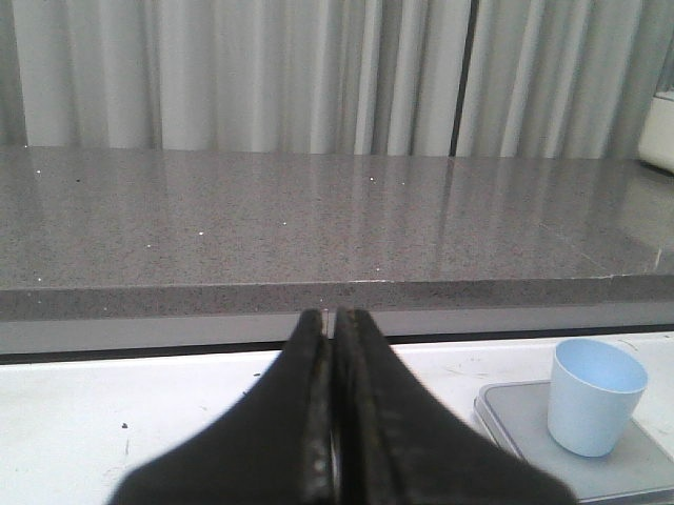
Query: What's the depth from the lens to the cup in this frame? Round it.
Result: About 17 in.
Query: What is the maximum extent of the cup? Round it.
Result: About 4 in.
